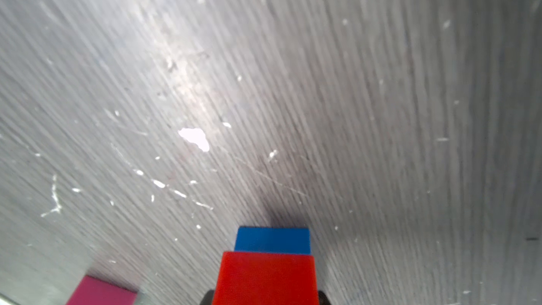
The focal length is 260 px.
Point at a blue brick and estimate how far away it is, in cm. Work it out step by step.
Pixel: (273, 240)
Endpoints: (236, 238), (310, 241)
Size in the image = sqrt((310 - 236)^2 + (241 - 238)^2) = 74 px
Physical size: about 3.0 cm
Distance = focal length * physical size / size in the image = 260 * 3.0 / 74 = 10.5 cm
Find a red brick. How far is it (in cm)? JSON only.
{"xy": [263, 278], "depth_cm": 8.4}
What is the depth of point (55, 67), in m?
0.08
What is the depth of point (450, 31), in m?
0.06
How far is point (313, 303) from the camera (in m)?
0.08
